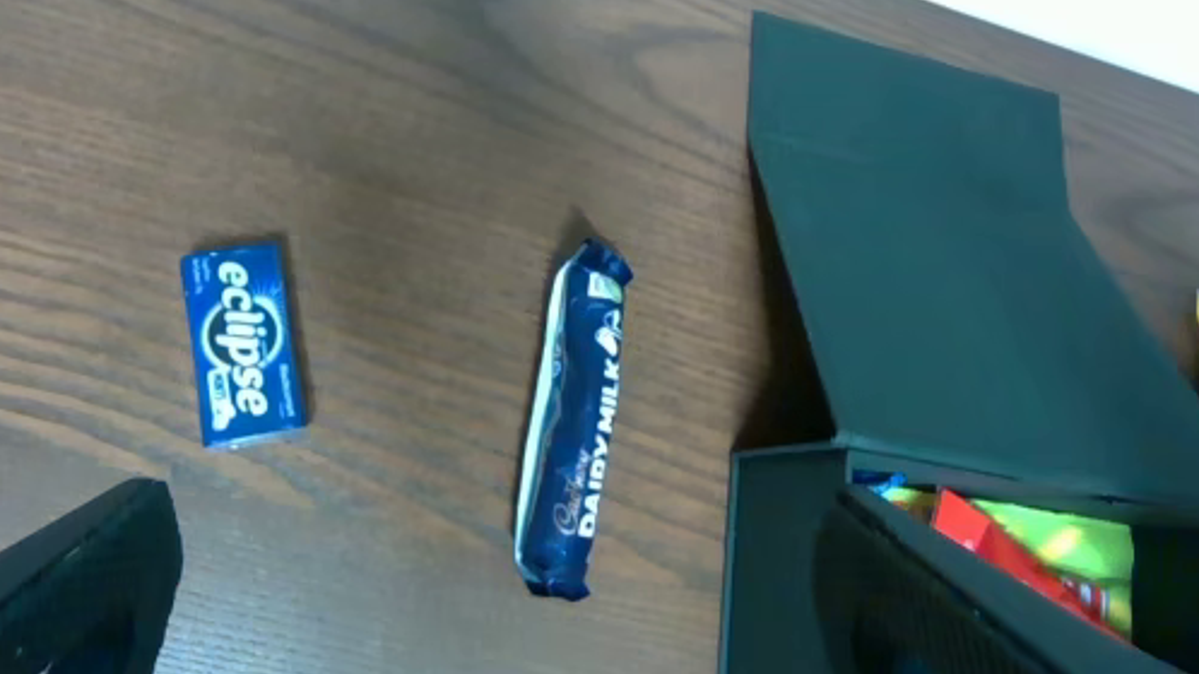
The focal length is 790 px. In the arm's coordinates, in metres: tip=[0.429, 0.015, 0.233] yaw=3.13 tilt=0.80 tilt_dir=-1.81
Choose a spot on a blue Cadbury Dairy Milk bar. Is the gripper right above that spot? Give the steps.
Blue Cadbury Dairy Milk bar: at (557, 499)
Where the gripper would land: (352, 510)
Offset right in the image ≈ 0.079 m
Offset up in the image ≈ 0.005 m
Image right, in the arm's axes = (cos(yaw), sin(yaw)) = (cos(3.13), sin(3.13)) = (-1.000, 0.012)
Image up, in the arm's axes = (-sin(yaw), cos(yaw)) = (-0.012, -1.000)
Move = offset right × image right + offset up × image up = 0.079 × (-1.000, 0.012) + 0.005 × (-0.012, -1.000) = (-0.079, -0.004) m
New position = tip + move = (0.429, 0.015) + (-0.079, -0.004) = (0.350, 0.011) m
Length of the move = √((-0.079)² + (-0.004)²) = 0.079 m
Lined up (within 0.02 m)? 0.079 ≥ 0.02, so no
